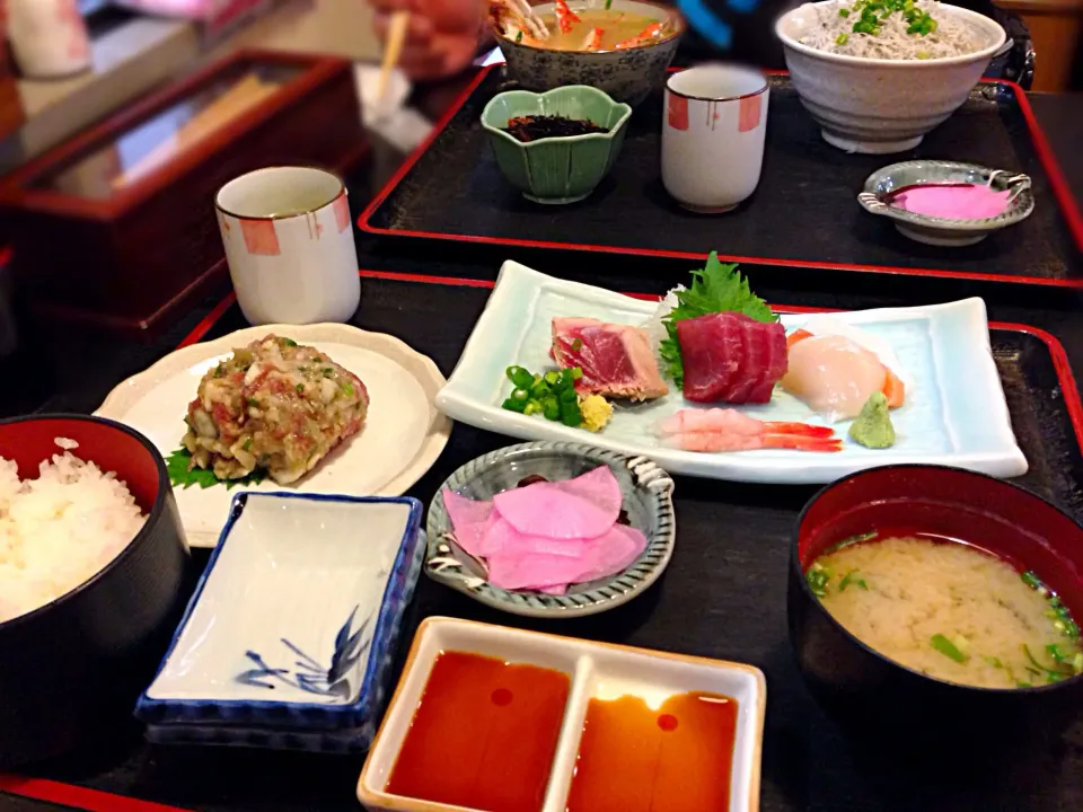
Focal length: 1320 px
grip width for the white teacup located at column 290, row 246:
6.8 centimetres.
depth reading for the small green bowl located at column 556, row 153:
78.0 centimetres.
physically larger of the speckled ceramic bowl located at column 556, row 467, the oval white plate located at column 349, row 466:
The oval white plate.
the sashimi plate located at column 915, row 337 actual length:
26.3 centimetres.
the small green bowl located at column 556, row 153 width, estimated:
7.8 centimetres.
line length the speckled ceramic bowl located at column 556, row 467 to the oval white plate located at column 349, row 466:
9.7 centimetres.
